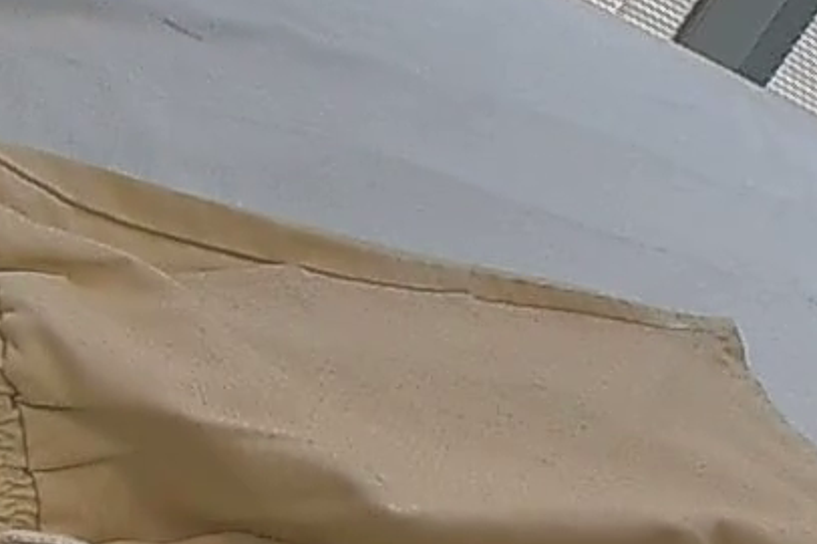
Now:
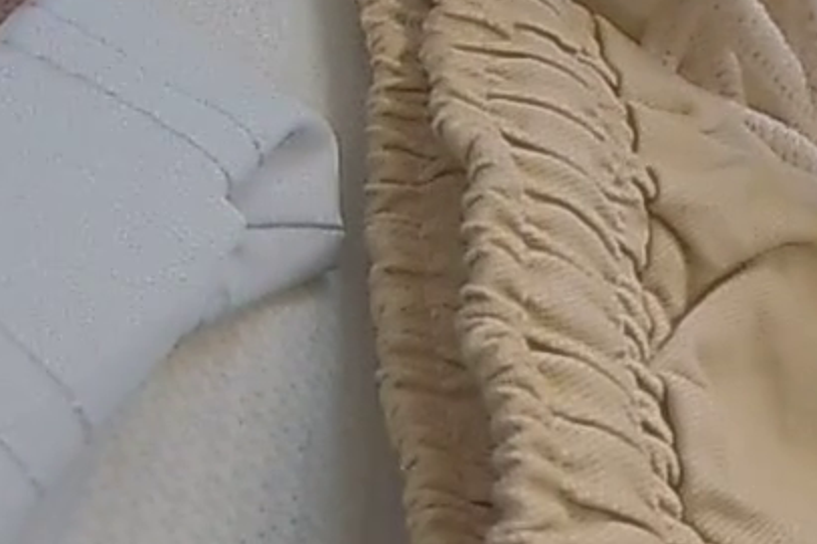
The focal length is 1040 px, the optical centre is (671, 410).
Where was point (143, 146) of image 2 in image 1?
out of view
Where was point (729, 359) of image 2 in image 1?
out of view
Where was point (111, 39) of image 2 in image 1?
out of view
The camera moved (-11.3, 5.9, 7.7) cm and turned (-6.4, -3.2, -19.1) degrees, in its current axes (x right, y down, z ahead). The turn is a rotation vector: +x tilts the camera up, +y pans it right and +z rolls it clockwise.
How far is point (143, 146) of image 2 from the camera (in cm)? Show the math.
Same point in image 1: out of view, so can't triangulate
Depth by eye ≈ 8.2 cm
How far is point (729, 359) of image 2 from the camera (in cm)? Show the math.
Same point in image 1: out of view, so can't triangulate
Depth by eye ≈ 12.4 cm
